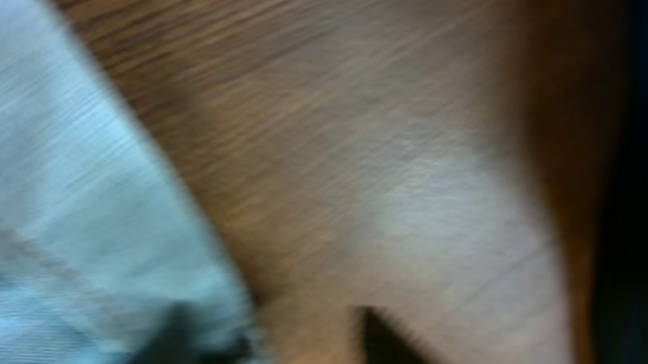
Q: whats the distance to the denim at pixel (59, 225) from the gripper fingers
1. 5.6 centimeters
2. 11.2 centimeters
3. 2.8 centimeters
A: 1
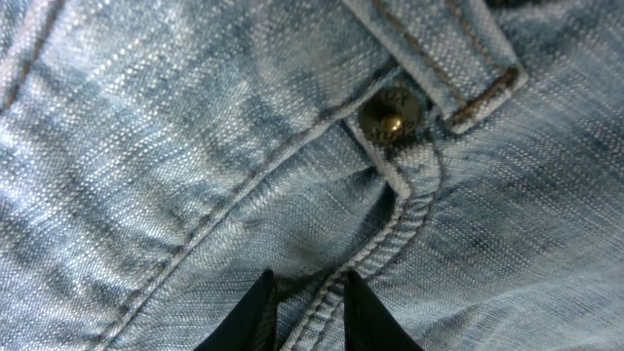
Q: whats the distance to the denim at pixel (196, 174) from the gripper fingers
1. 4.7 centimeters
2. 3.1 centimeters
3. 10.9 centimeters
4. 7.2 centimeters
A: 1
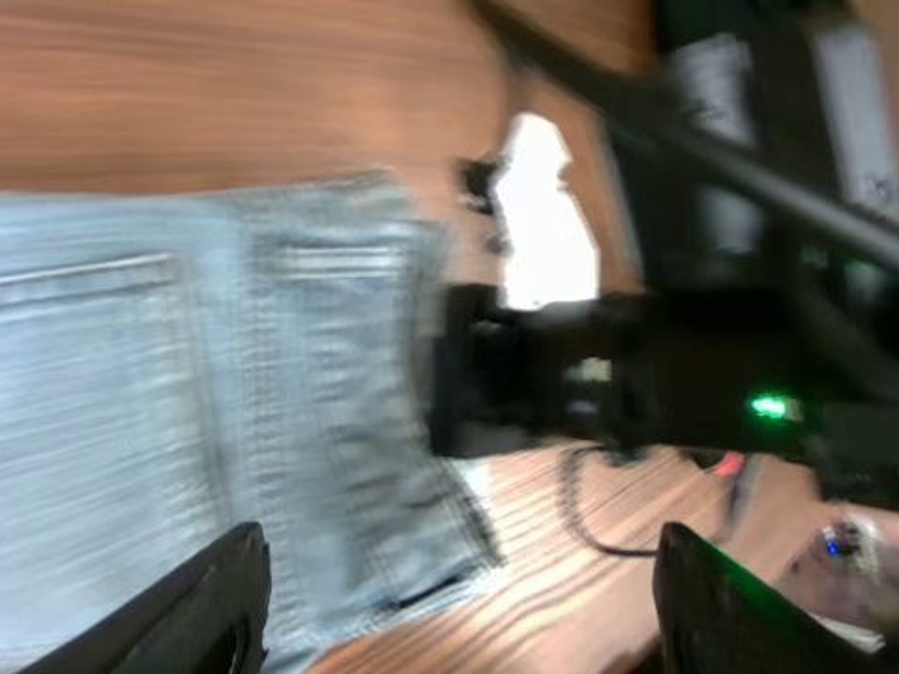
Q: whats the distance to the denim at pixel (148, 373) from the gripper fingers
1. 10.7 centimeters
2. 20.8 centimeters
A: 2
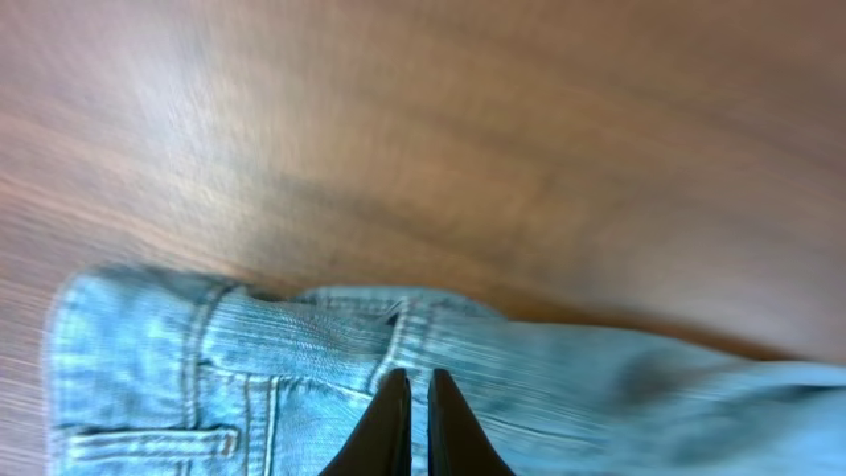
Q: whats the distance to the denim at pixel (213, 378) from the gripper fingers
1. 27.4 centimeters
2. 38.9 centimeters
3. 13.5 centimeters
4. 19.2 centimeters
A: 3
